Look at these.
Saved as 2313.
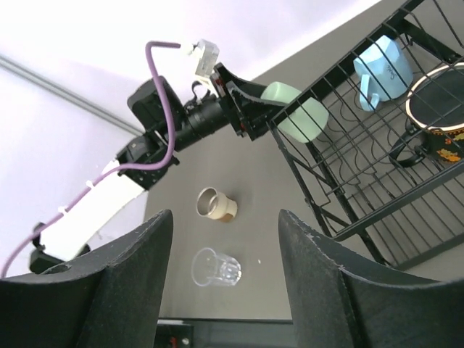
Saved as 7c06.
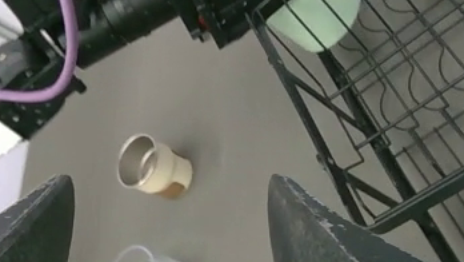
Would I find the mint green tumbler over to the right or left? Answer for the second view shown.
Right
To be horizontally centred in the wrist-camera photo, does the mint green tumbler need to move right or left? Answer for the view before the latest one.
Left
